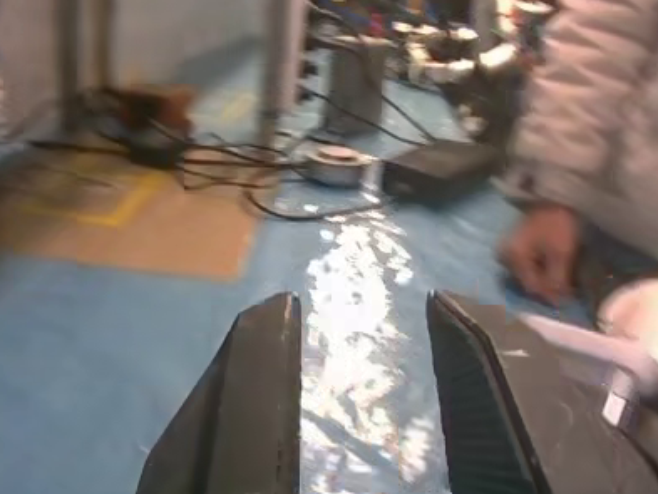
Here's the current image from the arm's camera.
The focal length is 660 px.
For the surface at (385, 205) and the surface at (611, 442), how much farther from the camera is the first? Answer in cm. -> ~76.7 centimetres
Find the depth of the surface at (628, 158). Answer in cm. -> ~69.4 centimetres
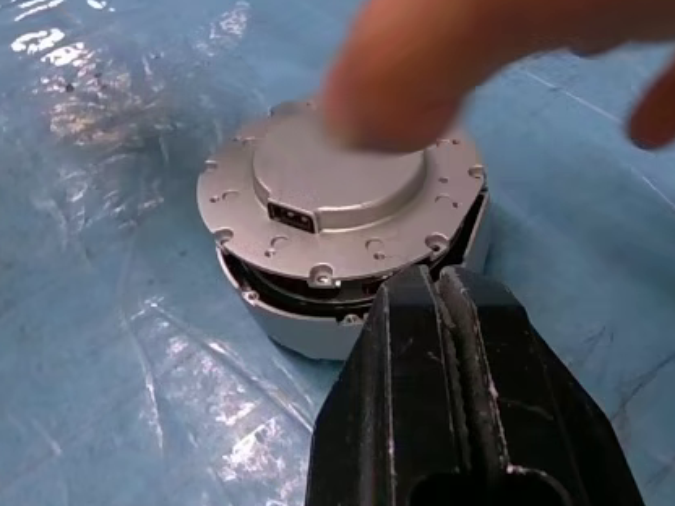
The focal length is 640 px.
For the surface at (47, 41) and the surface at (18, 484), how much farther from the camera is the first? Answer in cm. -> ~21.1 centimetres
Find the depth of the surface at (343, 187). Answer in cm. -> ~19.5 centimetres
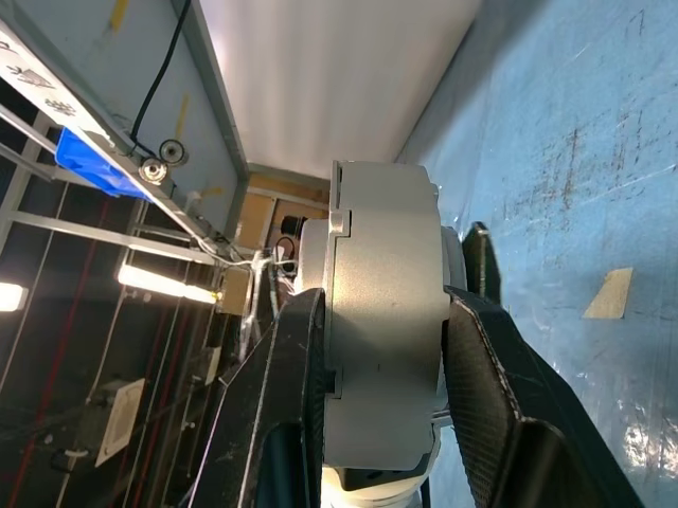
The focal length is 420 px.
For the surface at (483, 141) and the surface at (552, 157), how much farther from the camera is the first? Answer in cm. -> ~16.6 centimetres
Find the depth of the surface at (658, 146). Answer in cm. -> ~19.8 centimetres
